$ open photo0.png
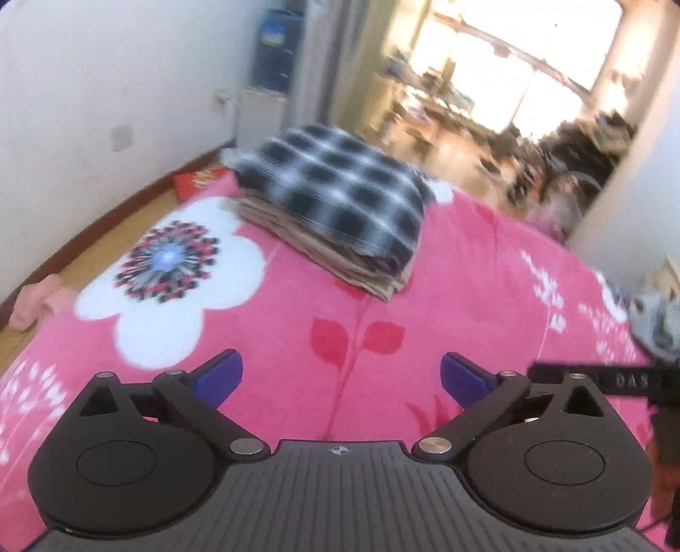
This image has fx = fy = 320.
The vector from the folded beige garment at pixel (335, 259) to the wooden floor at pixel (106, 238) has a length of 97.1 centimetres.
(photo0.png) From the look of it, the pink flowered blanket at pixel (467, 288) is 41.7 centimetres from the camera.
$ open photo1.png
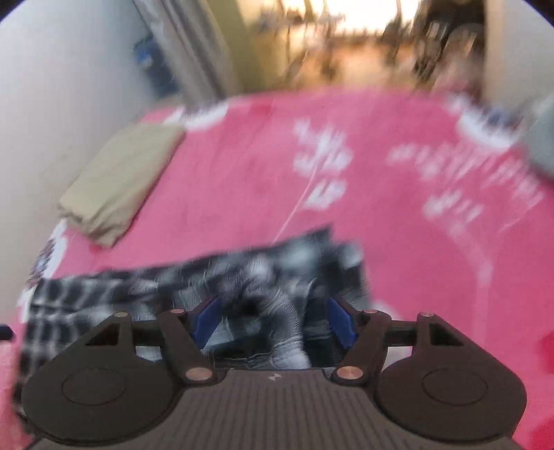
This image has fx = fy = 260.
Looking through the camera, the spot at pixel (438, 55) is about 102.9 centimetres away.
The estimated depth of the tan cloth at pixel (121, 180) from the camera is 35.3 centimetres.
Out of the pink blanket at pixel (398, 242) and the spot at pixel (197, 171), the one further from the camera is the spot at pixel (197, 171).
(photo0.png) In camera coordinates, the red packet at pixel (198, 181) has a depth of 110.5 centimetres.
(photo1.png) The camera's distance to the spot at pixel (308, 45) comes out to 194.1 centimetres.
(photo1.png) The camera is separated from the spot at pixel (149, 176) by 36.9 centimetres.
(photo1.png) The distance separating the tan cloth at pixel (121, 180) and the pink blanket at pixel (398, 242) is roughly 39.6 centimetres.
